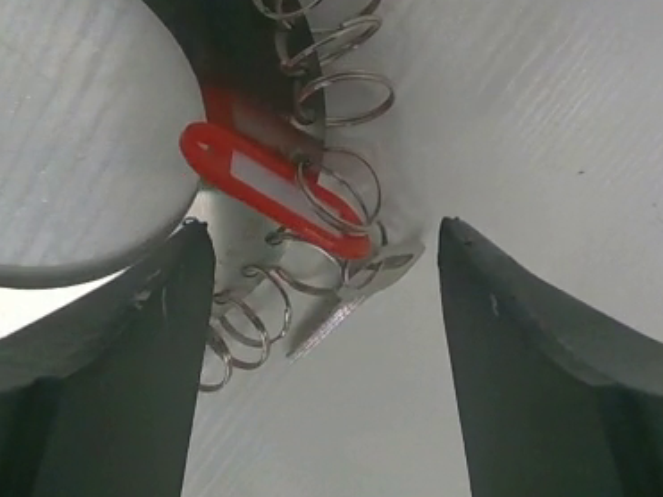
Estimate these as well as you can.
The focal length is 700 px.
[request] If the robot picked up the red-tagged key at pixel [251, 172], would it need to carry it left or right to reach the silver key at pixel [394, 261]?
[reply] right
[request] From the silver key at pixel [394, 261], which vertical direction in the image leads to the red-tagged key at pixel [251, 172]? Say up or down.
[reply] up
